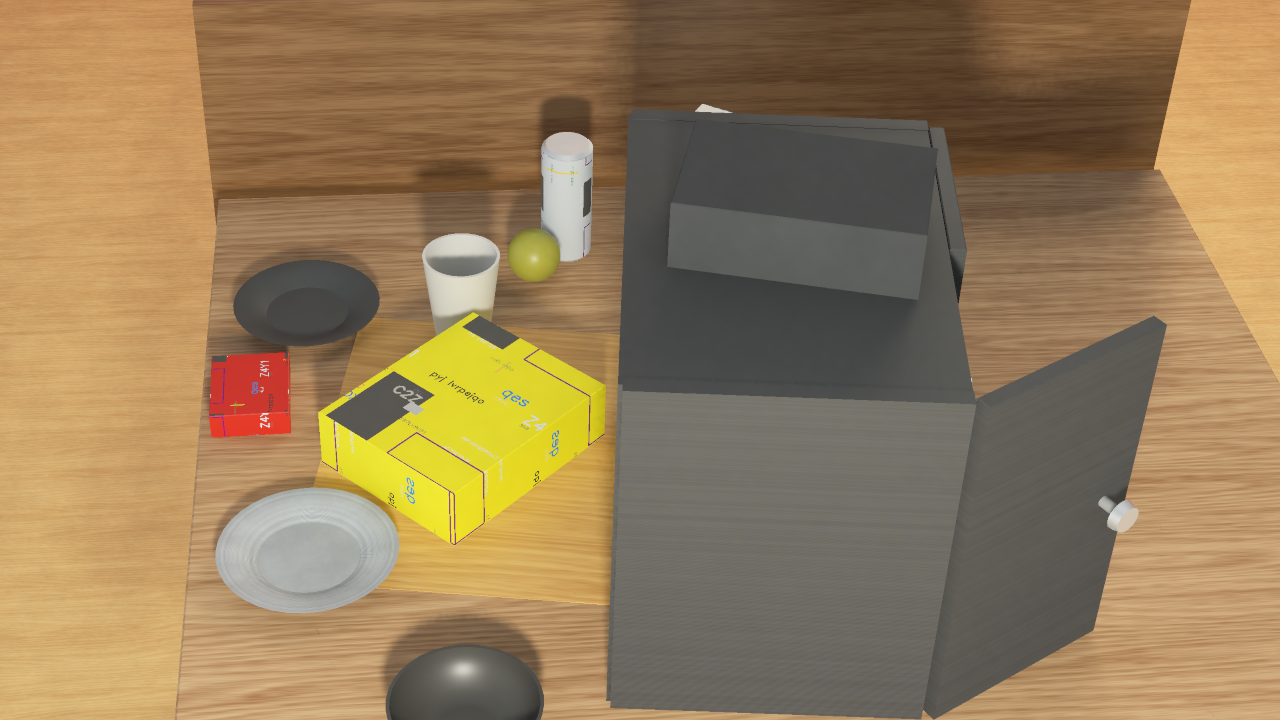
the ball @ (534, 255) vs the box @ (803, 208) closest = The box
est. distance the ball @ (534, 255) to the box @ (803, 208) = 60 centimeters
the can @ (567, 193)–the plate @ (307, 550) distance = 51 centimeters
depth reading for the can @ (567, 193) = 215 centimeters
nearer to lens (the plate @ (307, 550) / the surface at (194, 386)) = The plate @ (307, 550)
